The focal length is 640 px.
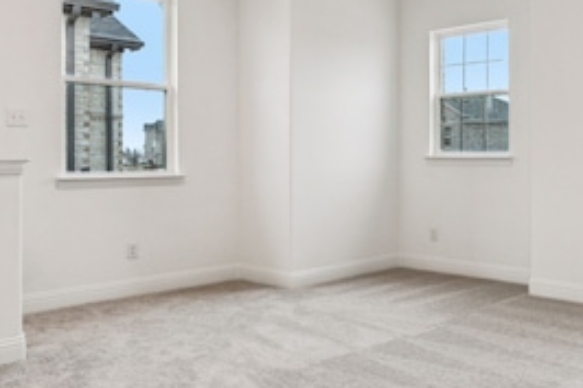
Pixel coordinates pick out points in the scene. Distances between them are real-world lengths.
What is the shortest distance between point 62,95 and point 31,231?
97 centimetres

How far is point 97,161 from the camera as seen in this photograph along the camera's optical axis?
5.30m

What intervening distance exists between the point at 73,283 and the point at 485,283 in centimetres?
316

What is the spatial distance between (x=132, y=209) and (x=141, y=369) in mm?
2062

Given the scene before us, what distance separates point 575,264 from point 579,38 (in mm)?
1662

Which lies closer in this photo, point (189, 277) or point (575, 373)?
point (575, 373)

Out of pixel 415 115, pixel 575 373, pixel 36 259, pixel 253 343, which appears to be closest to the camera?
pixel 575 373

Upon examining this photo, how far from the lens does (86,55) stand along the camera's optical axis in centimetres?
521

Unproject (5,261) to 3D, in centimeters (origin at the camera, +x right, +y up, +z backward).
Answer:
(-140, -33, -372)

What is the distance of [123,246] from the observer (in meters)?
5.36

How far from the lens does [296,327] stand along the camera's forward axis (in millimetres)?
4189

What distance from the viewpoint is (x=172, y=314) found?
470 centimetres

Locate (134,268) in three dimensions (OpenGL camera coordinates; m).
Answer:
(-1.15, -0.56, -5.42)

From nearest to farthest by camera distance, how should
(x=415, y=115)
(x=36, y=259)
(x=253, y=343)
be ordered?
(x=253, y=343) → (x=36, y=259) → (x=415, y=115)

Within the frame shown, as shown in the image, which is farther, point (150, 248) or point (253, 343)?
point (150, 248)

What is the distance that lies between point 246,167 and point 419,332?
98.7 inches

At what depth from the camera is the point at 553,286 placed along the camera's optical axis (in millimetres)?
4574

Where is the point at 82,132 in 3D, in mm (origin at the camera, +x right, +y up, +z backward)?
(-1485, 471, -5205)

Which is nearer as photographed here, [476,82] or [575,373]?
[575,373]

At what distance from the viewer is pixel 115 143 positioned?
538 cm

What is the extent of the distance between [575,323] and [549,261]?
0.79 metres

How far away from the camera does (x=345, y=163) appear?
5.78m

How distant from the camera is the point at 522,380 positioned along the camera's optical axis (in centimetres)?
298
